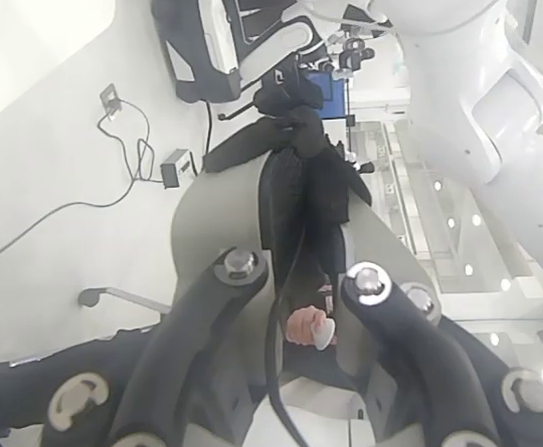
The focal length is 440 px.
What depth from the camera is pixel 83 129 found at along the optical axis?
1.645 meters

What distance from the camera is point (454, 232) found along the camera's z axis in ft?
19.822

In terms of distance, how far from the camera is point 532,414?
0.073 metres

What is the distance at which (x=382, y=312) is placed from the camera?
8.9 centimetres

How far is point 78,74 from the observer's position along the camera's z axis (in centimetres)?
160.8

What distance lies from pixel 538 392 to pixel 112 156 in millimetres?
1887

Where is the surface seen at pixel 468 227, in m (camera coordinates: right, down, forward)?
(2.774, 0.023, 6.032)

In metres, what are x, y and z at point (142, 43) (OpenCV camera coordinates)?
(-0.587, -0.851, 2.061)

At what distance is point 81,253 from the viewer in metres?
1.644

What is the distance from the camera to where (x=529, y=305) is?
18.143 ft

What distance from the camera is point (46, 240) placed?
146.4 centimetres

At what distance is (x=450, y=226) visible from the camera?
6.065 m

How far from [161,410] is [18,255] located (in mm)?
1444

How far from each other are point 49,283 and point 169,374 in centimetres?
155.4

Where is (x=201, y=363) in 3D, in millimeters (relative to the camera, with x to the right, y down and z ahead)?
(-11, 23, 84)
